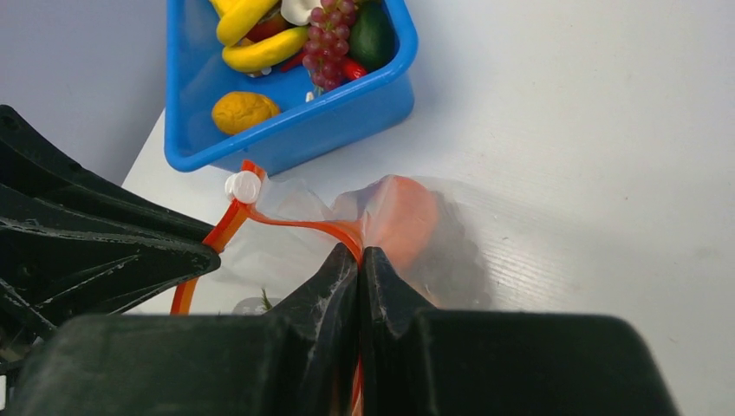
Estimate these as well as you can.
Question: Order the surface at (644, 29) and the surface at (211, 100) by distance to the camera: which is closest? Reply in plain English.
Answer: Looks like the surface at (644, 29).

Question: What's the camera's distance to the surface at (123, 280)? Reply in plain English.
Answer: Approximately 186 millimetres.

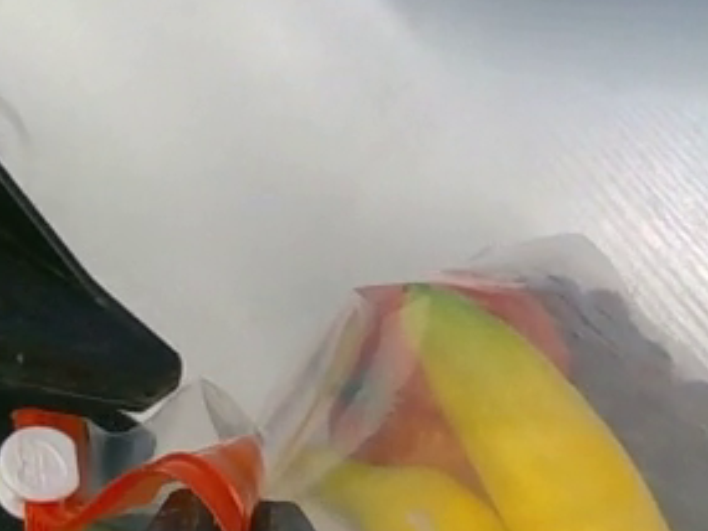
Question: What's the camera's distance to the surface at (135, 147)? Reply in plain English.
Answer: Approximately 543 millimetres.

